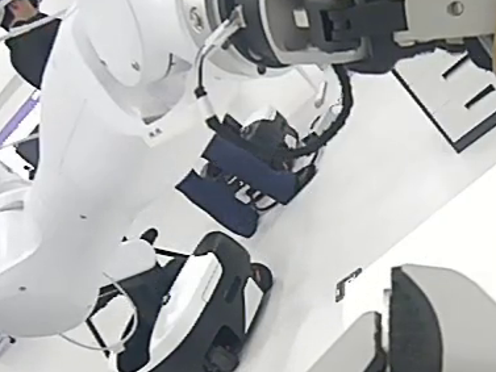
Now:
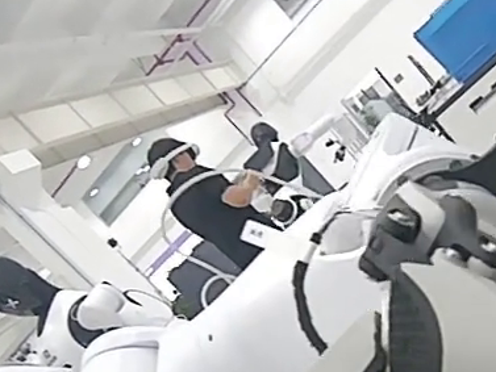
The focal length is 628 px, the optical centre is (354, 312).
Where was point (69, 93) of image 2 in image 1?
out of view
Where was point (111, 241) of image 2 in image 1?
out of view
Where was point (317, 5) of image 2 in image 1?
out of view
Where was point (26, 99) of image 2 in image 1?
out of view
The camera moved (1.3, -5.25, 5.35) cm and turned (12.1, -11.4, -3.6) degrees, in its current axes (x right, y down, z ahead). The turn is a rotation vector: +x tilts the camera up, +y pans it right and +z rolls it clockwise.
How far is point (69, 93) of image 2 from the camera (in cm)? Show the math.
Same point in image 1: out of view, so can't triangulate
Depth by eye ≈ 617.4 cm
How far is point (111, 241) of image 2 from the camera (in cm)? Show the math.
Same point in image 1: out of view, so can't triangulate
Depth by eye ≈ 593.6 cm
